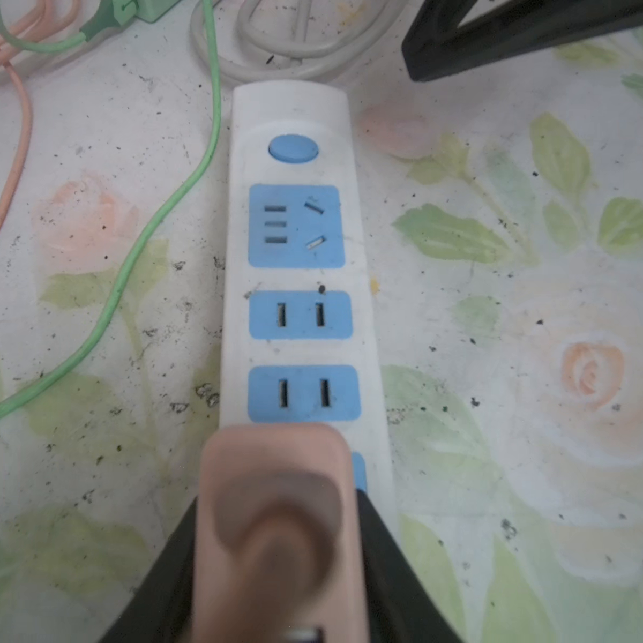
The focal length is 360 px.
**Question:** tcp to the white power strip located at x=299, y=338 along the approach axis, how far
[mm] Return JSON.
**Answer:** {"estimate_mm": 39}

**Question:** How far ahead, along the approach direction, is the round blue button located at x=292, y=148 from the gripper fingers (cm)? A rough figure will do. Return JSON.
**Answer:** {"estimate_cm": 10}

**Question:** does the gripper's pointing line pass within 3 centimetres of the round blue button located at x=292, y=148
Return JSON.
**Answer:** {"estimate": false}

